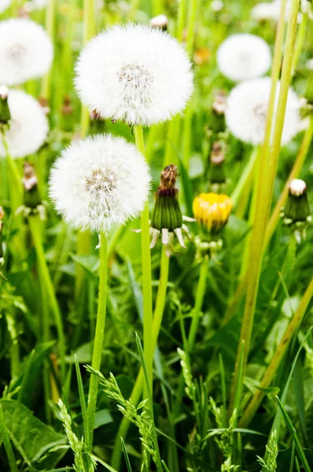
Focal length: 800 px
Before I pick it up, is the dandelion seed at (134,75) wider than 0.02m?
yes
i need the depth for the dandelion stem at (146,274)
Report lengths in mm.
310mm
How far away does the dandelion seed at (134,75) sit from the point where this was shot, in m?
0.288m
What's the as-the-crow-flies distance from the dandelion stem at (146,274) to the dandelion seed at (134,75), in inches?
3.0in
